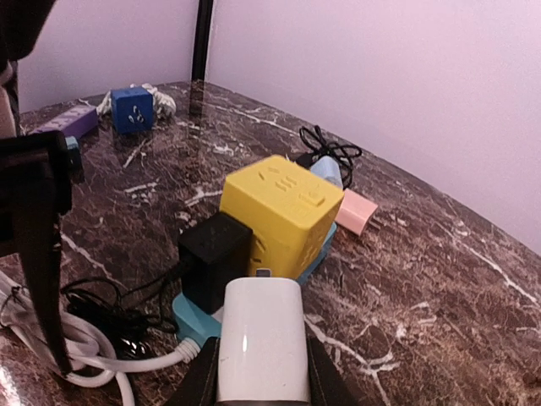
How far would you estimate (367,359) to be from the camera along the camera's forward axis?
17.9 centimetres

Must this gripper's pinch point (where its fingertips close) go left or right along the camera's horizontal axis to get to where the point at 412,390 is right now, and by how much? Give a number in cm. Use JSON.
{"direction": "right", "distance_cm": 10.7}

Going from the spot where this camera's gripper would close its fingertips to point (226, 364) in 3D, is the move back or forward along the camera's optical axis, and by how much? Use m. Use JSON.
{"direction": "back", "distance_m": 0.022}

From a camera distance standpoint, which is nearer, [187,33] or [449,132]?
[449,132]

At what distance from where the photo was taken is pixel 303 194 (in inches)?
6.72

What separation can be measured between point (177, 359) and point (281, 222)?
0.102 m

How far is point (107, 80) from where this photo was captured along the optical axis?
0.613 meters

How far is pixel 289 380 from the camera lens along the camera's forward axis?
6.7 centimetres

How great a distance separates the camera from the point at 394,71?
45.1 cm

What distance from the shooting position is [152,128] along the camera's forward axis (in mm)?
438

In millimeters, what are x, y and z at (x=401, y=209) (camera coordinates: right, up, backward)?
(185, -7, -358)

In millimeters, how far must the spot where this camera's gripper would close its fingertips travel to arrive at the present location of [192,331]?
78

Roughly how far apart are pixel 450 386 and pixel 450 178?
1.287 ft

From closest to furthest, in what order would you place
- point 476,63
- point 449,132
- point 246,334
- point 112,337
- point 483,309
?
point 246,334
point 112,337
point 483,309
point 476,63
point 449,132

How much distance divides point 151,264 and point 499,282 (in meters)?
0.384

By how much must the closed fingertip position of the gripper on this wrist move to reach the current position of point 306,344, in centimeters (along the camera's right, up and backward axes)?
(1.3, 0.9, 1.3)

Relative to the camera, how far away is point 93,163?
330mm

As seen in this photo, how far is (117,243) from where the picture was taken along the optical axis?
0.233 m

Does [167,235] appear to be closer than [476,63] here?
Yes

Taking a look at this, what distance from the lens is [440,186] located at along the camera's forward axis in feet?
1.518

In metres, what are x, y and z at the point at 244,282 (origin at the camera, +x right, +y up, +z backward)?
(-0.006, -0.026, -0.093)

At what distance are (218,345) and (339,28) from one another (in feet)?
1.915

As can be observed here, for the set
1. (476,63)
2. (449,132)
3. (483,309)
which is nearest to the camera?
(483,309)

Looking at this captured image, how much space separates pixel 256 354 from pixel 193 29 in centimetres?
86.3

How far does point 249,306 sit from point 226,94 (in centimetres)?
65.3

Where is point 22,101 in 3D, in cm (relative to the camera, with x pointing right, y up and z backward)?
(-53.6, 22.8, -46.4)

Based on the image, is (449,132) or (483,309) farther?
(449,132)
